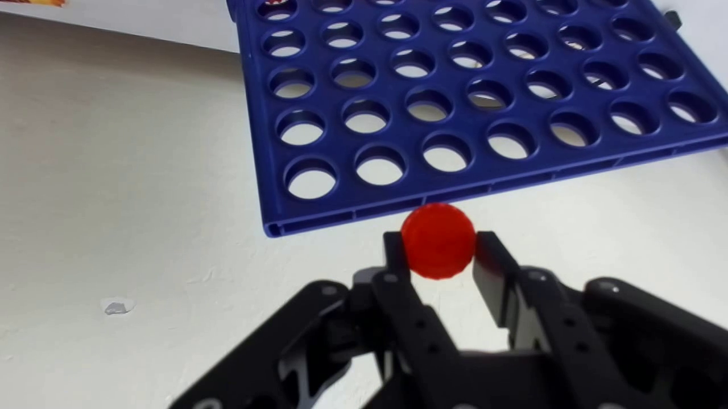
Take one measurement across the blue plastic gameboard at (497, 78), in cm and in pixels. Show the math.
True span ≈ 25.7 cm
Endpoints: (249, 119), (690, 47)
Apparent span = √((690 − 249)² + (119 − 47)²) = 447 px
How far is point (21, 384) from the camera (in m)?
0.251
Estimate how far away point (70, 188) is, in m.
0.318
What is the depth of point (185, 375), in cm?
29.0
